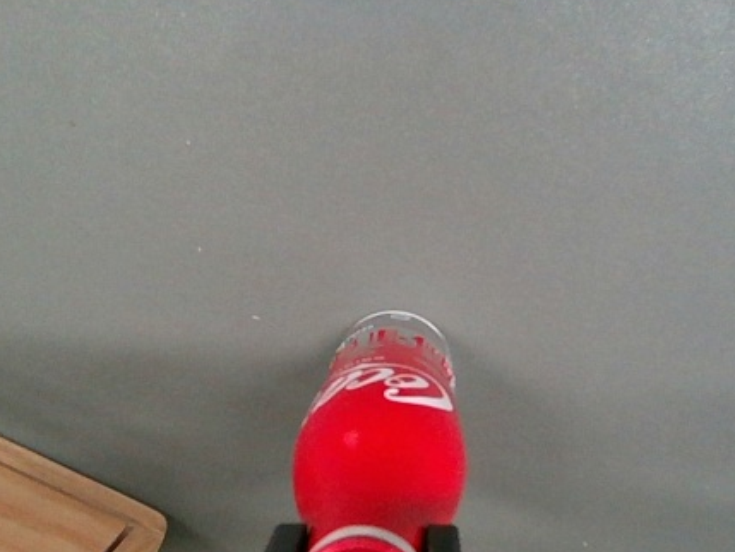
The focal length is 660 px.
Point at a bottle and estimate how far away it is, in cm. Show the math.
Position in the image: (381, 455)
Endpoints: (297, 506), (455, 511)
Size in the image = sqrt((455 - 297)^2 + (511 - 506)^2) = 158 px
Actual size ≈ 3.9 cm
Depth = focal length * actual size / size in the image = 660 * 3.9 / 158 = 16.3 cm
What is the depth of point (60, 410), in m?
0.32
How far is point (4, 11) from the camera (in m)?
0.27
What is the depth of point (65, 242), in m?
0.30
